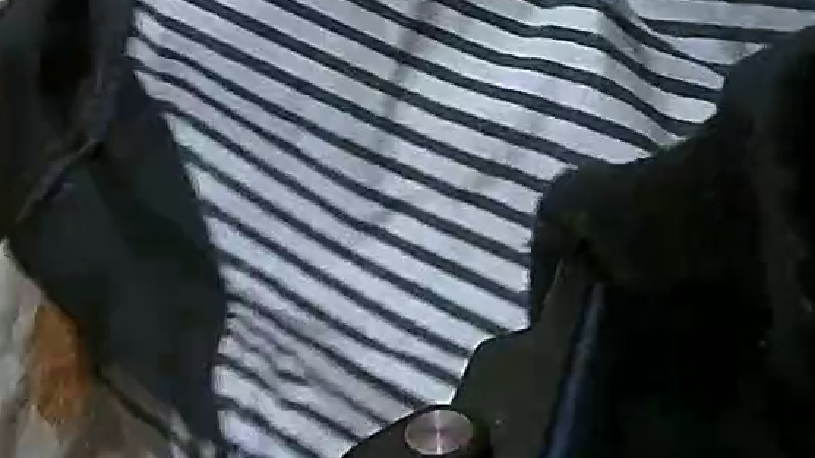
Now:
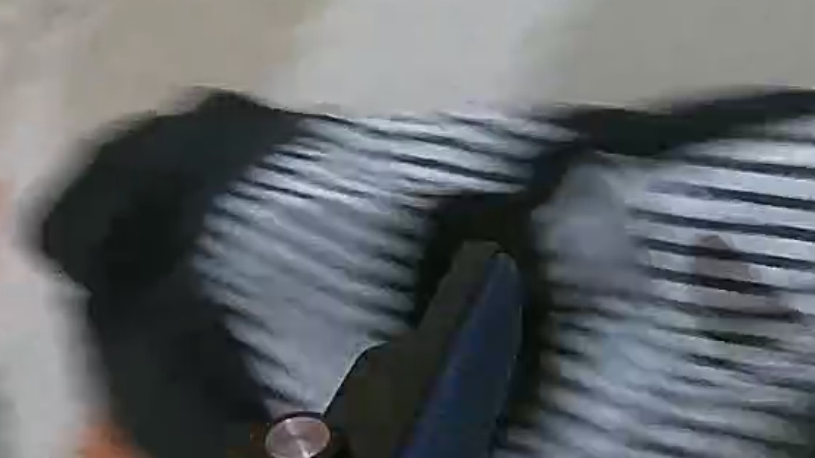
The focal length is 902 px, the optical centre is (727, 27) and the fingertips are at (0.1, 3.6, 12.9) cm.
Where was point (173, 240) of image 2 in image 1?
[95, 20]
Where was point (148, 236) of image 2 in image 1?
[75, 24]
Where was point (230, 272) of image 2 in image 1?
[164, 48]
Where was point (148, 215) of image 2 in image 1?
[73, 0]
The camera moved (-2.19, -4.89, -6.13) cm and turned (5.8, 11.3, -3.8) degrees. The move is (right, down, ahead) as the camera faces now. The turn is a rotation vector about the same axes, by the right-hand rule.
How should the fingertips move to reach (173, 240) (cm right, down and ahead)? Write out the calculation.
Same point in image 1: (95, 20)
Lens distortion: significant, but it mostly cancels in the depth
With the camera's turn undone = (95, 20) rotated by (-5.8, -11.3, 3.8) degrees = (-220, 62)
Parallax in x = -220 − 173 = -393 px
Pixels from centre = -220 − 727 = -947 px
Depth = (focal length × move right − pixels from centre × move ahead) / parallax = (902 × (-2.19) − (-947) × (-6.13)) / (-393) = (-1975.38 − 5805.11) / (-393) = -7780.49 / (-393) = 19.8 cm
Right of the camera ≈ -14.4 cm
Down from the camera ≈ 5.6 cm
Offset = (right, down, depth) − fingertips = (-14.4, 5.6, 19.8) − (0.1, 3.6, 12.9) = (-14.5, 2.0, 6.9) cm
Is that point where the fingertips would close? no
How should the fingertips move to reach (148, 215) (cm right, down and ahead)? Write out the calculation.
Same point in image 1: (73, 0)
Lens distortion: too large to triangulate
Depth ≈ 19.1 cm
Right of the camera ≈ -14.7 cm
Down from the camera ≈ 4.8 cm
Offset = (right, down, depth) − fingertips = (-14.7, 4.8, 19.1) − (0.1, 3.6, 12.9) = (-14.8, 1.2, 6.2) cm
Is that point where the fingertips would close? no
